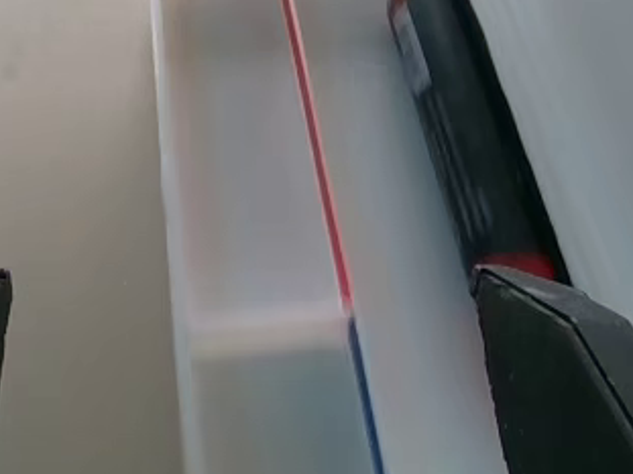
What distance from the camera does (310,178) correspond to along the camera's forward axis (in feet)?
0.689

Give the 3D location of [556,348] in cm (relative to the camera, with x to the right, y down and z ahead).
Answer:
(2.9, 1.4, 10.4)

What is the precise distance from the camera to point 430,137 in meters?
0.214

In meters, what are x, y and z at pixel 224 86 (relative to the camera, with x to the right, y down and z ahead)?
(-0.026, -0.042, 0.225)

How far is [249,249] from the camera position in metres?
0.198

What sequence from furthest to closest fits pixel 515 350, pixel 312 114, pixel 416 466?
pixel 312 114 > pixel 416 466 > pixel 515 350

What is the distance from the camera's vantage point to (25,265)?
19.6 centimetres

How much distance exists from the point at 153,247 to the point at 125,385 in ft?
0.123

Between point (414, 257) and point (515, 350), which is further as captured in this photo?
point (414, 257)

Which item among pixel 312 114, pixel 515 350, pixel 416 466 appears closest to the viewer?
pixel 515 350

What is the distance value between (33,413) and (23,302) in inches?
1.16

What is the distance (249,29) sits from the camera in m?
0.237

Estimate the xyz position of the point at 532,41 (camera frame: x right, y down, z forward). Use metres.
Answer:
(0.053, -0.049, 0.213)

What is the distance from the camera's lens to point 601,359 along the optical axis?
9.8 cm

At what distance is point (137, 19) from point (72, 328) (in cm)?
10.4

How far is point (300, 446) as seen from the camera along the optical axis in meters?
0.173

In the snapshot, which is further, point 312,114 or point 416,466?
point 312,114

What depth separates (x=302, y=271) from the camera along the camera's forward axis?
0.195 meters

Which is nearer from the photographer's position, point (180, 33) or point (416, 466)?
point (416, 466)

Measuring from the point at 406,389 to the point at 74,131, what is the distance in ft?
0.373

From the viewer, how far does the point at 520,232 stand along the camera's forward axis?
192mm

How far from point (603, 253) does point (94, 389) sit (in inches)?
4.57

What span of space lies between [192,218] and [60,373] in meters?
0.051
